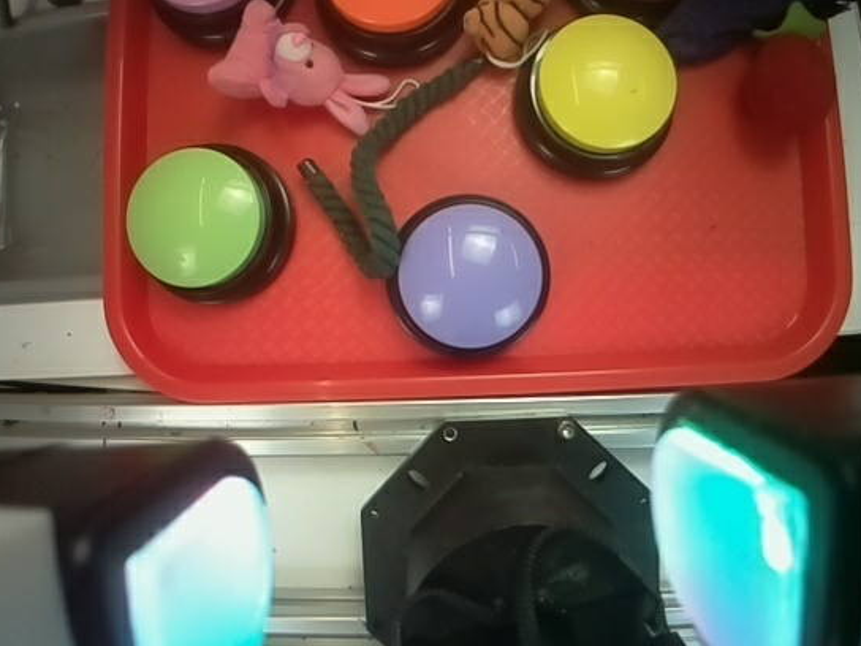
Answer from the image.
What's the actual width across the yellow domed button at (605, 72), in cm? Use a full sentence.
The yellow domed button at (605, 72) has a width of 7.2 cm.
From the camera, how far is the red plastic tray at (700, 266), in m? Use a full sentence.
Looking through the camera, the red plastic tray at (700, 266) is about 0.289 m away.
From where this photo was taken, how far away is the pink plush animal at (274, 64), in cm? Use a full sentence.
The depth of the pink plush animal at (274, 64) is 26.8 cm.
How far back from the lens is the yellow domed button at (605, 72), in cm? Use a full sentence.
The yellow domed button at (605, 72) sits 26.1 cm from the camera.
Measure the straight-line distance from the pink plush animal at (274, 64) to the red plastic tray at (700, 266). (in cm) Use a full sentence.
The 3D distance between the pink plush animal at (274, 64) and the red plastic tray at (700, 266) comes to 25.5 cm.
